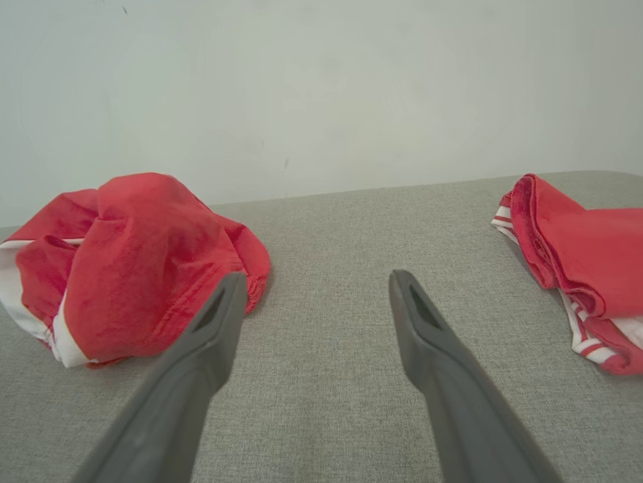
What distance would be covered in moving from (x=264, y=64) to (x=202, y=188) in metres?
0.23

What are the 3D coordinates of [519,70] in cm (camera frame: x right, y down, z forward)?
(27.7, -24.0, 50.4)

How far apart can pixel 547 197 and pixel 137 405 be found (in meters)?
0.30

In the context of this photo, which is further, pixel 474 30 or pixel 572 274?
pixel 474 30

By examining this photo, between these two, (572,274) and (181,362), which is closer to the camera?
(181,362)

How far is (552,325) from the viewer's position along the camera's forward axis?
213 millimetres

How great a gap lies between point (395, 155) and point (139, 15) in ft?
1.38

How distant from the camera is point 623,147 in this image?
20.94 inches

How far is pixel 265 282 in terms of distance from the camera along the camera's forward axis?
0.27 metres

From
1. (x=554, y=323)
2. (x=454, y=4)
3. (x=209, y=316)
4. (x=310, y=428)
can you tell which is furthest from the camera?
(x=454, y=4)

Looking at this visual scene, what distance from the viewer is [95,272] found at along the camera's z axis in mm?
198

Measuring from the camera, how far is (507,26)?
0.48 m

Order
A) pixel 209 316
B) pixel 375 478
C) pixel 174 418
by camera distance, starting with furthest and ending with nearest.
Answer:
pixel 375 478, pixel 209 316, pixel 174 418

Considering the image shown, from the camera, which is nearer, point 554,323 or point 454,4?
point 554,323

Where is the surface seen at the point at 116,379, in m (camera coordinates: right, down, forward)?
(-0.132, 0.089, 0.223)

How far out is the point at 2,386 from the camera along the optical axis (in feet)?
0.76

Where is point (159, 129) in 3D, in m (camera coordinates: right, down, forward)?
(-0.261, -0.180, 0.594)

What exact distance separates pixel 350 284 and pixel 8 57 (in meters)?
0.67

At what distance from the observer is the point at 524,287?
9.60 inches

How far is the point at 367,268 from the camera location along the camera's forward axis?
28.5cm

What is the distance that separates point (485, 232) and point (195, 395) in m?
0.30

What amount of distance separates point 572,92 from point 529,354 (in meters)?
0.48

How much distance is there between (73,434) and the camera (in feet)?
0.64
